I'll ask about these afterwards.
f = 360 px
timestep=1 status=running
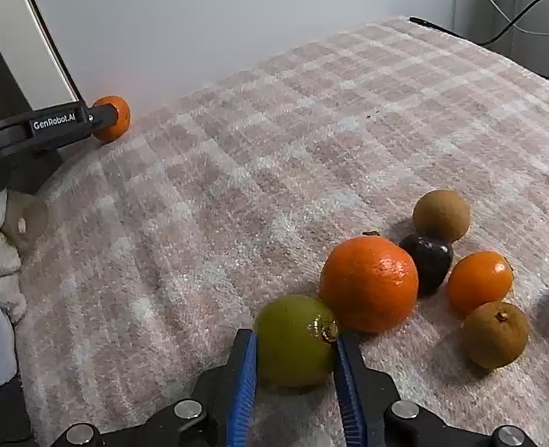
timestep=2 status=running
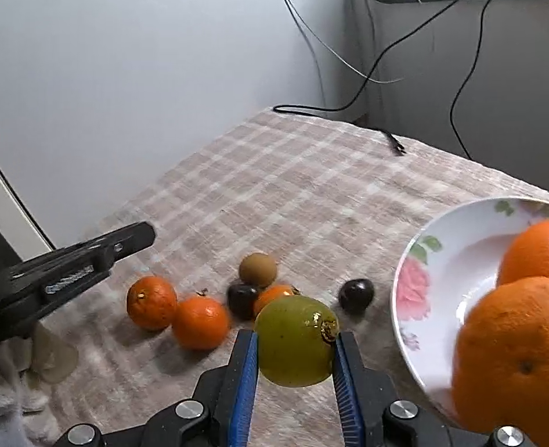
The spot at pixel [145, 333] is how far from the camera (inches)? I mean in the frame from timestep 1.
5.8 inches or so.
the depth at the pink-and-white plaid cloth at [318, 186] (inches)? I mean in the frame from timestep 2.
Looks like 13.2 inches.
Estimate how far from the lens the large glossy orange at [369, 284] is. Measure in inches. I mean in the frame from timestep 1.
Its depth is about 4.6 inches.
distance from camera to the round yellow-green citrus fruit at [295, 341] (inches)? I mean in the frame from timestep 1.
About 4.4 inches.
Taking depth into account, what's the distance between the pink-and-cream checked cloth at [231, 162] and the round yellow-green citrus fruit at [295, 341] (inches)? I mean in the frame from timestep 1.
Roughly 5.2 inches.
